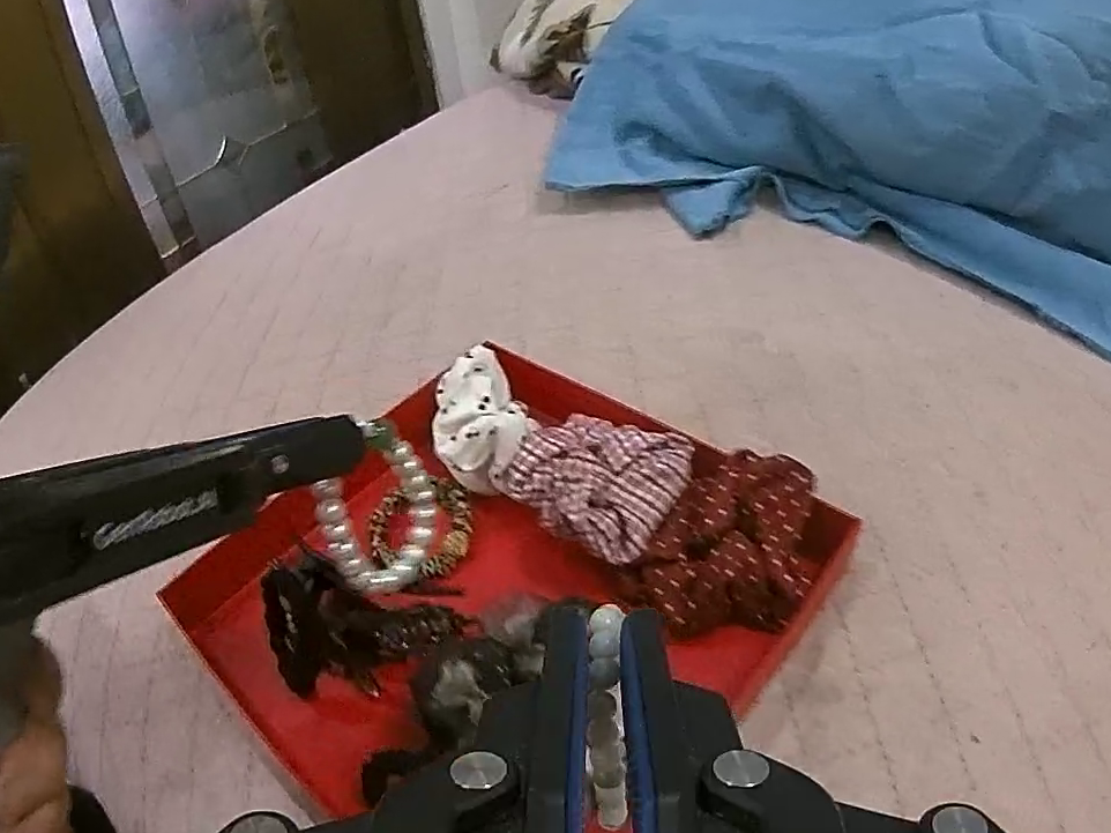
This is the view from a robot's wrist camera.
The pink striped scrunchie width?
Answer: 2.9in
Depth of the shallow red plastic tray from the viewer?
Answer: 10.6in
